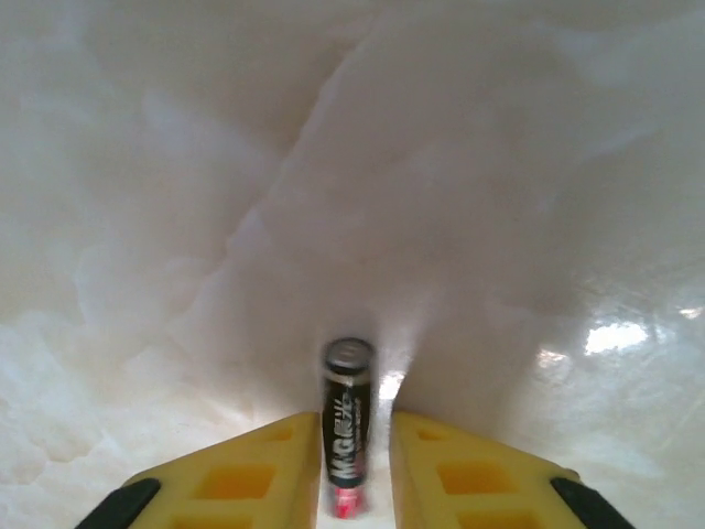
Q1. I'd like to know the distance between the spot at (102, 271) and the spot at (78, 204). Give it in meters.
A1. 0.015m

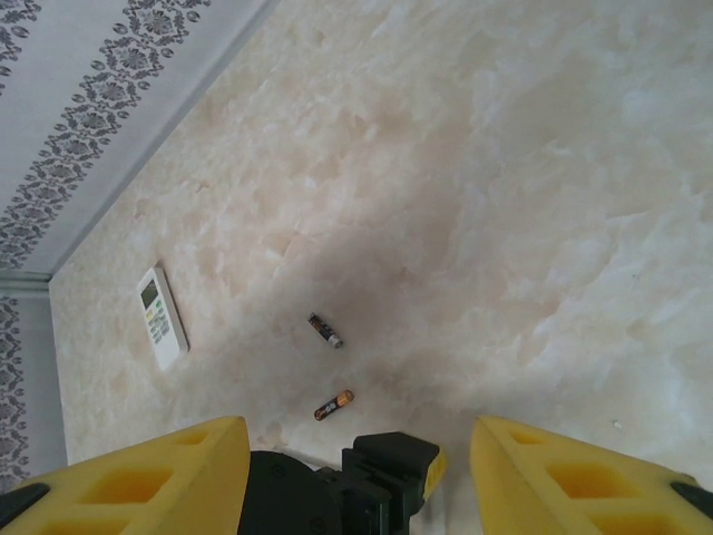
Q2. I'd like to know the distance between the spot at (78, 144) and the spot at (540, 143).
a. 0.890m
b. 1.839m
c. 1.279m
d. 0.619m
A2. d

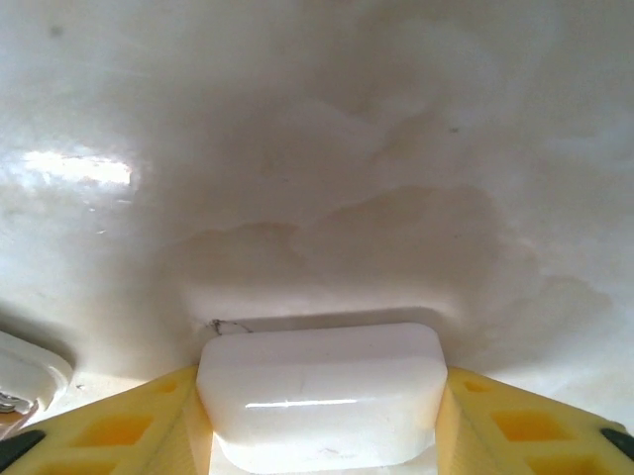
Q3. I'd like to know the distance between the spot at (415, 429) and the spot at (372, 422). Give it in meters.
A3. 0.011m

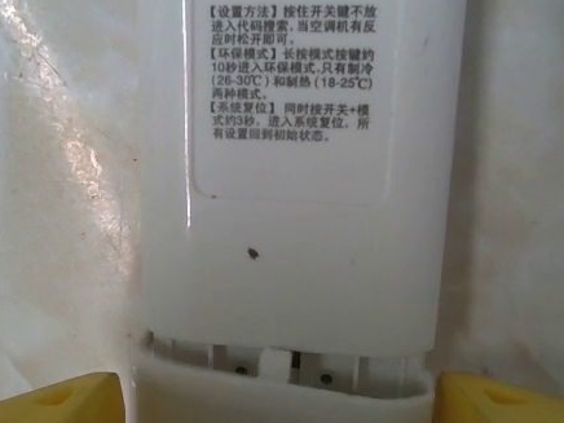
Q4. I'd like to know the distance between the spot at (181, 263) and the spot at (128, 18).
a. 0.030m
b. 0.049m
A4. b

